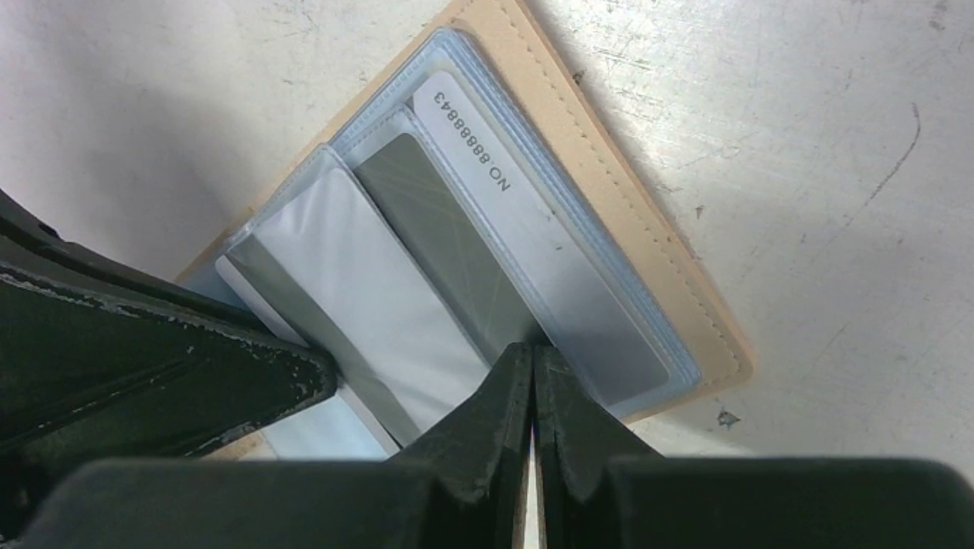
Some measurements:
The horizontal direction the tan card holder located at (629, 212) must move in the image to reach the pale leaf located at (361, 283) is left.
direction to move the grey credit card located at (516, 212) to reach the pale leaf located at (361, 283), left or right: left
